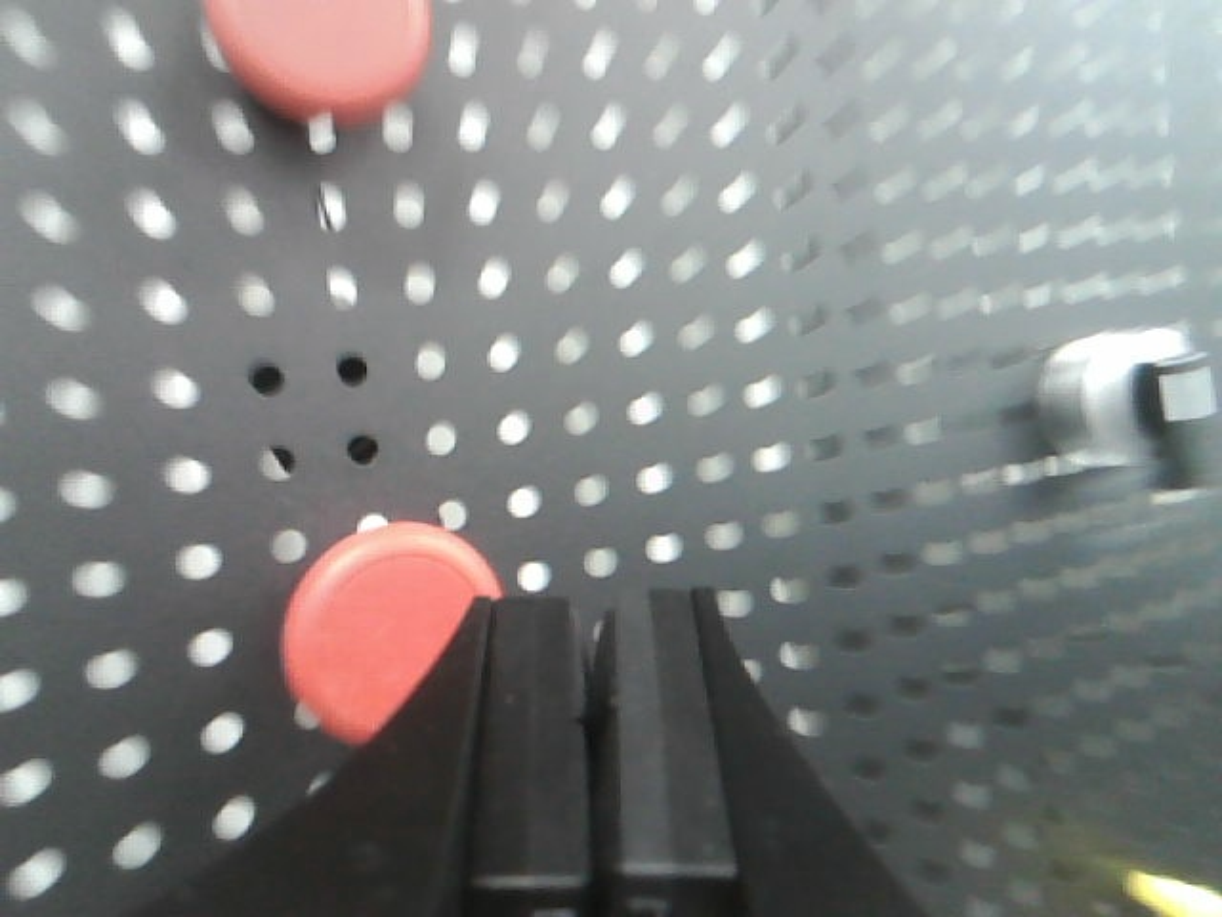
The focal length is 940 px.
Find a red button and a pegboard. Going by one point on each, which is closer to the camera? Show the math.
Red button: pixel (379, 602), depth ≈ 16.9 cm
Pegboard: pixel (694, 291), depth ≈ 22.1 cm
Comparison: 16.9 < 22.1
Answer: red button
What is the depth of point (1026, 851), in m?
0.267
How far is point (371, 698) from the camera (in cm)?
17.0
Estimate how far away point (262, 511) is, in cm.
18.3
